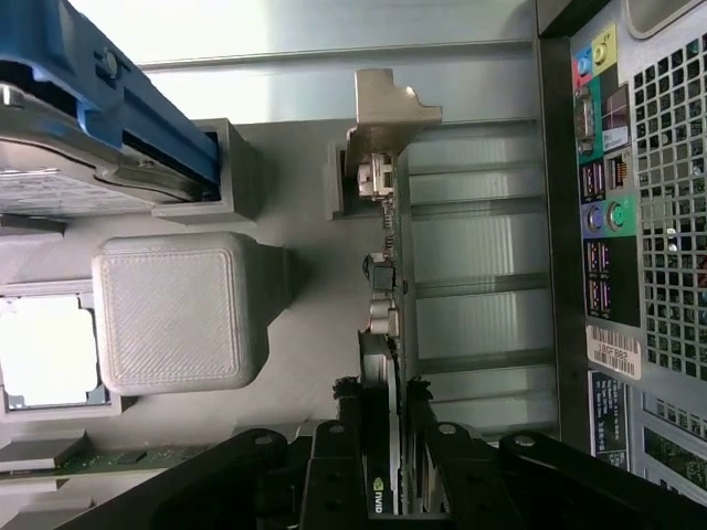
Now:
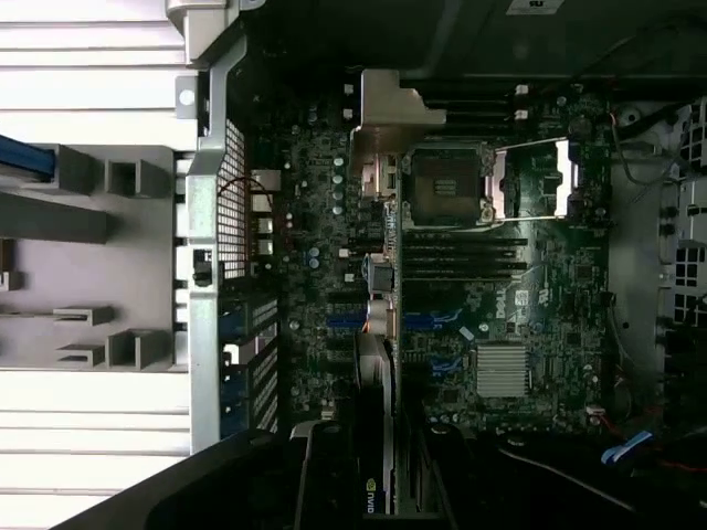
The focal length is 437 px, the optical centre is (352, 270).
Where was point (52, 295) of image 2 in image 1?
[195, 408]
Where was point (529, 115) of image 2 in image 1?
out of view
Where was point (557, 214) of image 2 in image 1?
out of view
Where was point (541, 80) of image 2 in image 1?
out of view
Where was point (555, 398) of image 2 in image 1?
out of view
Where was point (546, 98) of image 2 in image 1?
out of view
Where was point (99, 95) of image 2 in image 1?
[257, 31]
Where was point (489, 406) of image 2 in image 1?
out of view
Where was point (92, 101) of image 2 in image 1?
[243, 42]
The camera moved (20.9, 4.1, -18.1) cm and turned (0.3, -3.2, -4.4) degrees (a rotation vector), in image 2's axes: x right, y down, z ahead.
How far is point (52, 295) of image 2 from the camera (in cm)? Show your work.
In image 1: (195, 408)
Lens distortion: small
With the camera's turn undone = (195, 408) rotated by (-0.3, 3.2, 4.4) degrees = (212, 397)
Parallax in x = 212 − 52 = 160 px
Pixels from centre = 212 − 352 = -140 px
Depth = (focal length × move right − pixels from centre × move ahead) / parallax = (437 × 20.9 − (-140) × (-18.1)) / 160 = (9133.3 − 2534) / 160 = 6599.3 / 160 = 41.2 cm
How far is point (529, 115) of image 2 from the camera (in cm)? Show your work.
In image 1: out of view, so can't triangulate
Depth ≈ 37.1 cm
